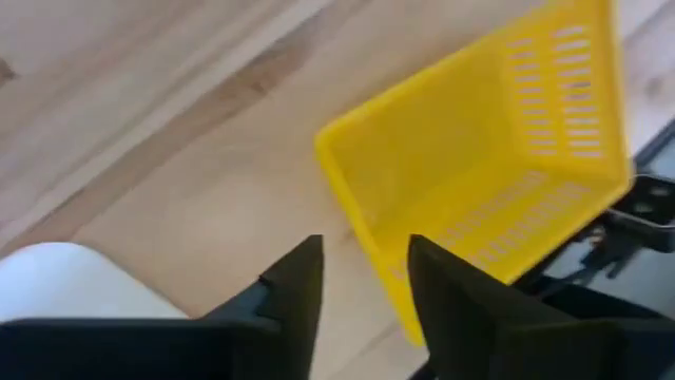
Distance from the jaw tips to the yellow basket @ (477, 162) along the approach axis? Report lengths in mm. 122
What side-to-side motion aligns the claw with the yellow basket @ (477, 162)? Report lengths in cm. right 8.0
